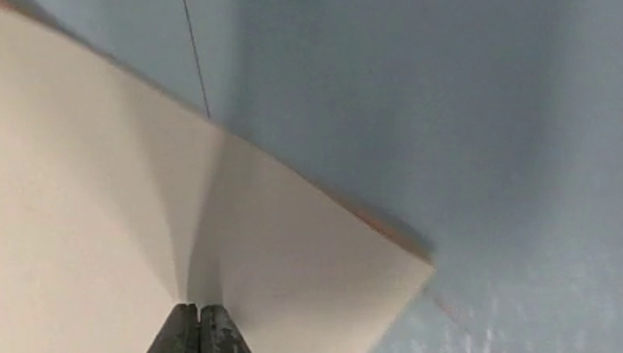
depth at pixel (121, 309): 15.9 centimetres.
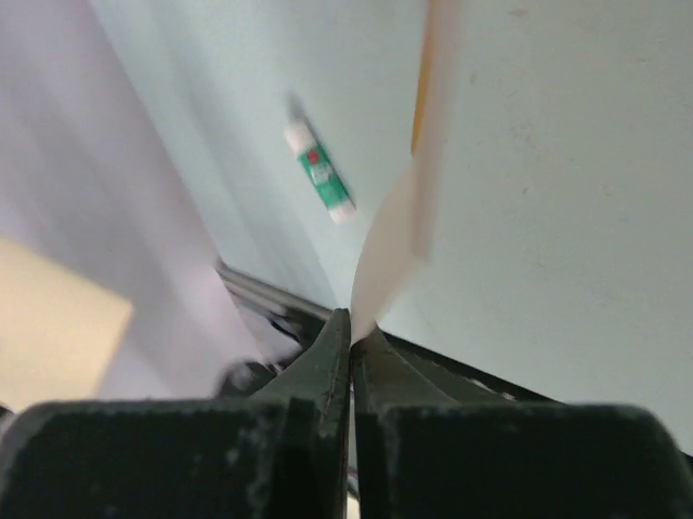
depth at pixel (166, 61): 48.7 centimetres.
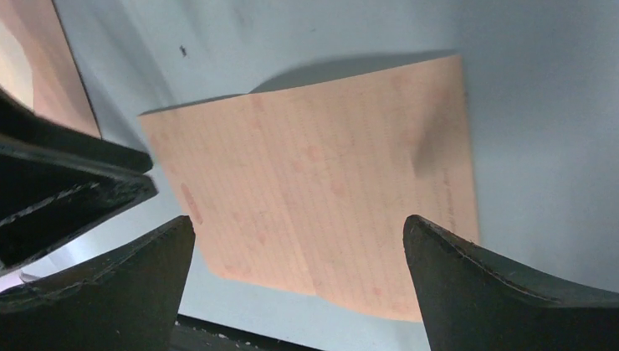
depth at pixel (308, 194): 19.9 centimetres.
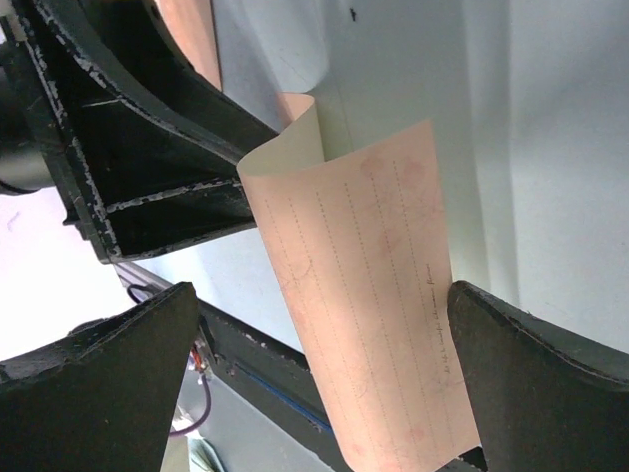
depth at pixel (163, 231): 18.1 centimetres.
